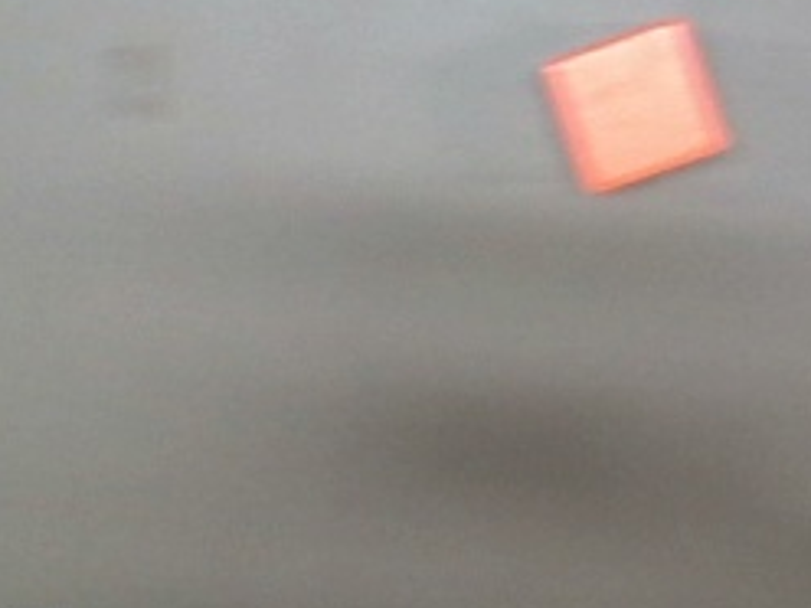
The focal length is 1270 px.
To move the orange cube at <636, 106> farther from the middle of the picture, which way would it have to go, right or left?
Right
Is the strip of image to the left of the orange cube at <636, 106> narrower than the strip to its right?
No
